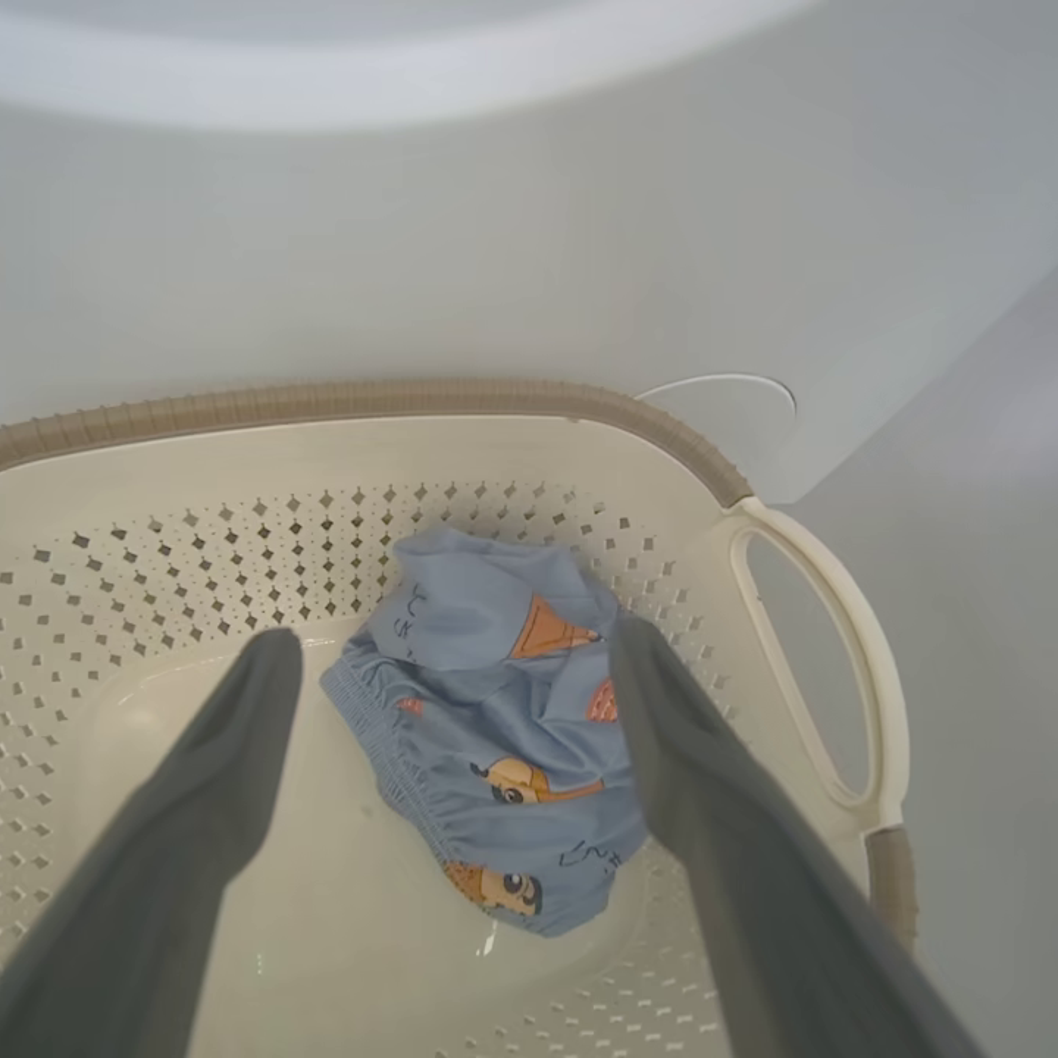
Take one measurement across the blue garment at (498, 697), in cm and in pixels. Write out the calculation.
Real span ~ 16.4 cm
Edge pixels: (411, 537), (606, 894)
Span in the image = sqrt((606 - 411)**2 + (894 - 537)**2) = 407 px
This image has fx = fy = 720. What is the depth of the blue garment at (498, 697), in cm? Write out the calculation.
Depth = focal length * real span / span in the image = 720 * 16.4 / 407 = 29.0 cm
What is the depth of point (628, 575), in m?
0.314
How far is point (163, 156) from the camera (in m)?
0.187
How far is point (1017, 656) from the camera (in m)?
0.402
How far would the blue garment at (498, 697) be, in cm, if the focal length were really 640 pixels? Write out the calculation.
Depth = focal length * real span / span in the image = 640 * 16.4 / 407 = 25.8 cm
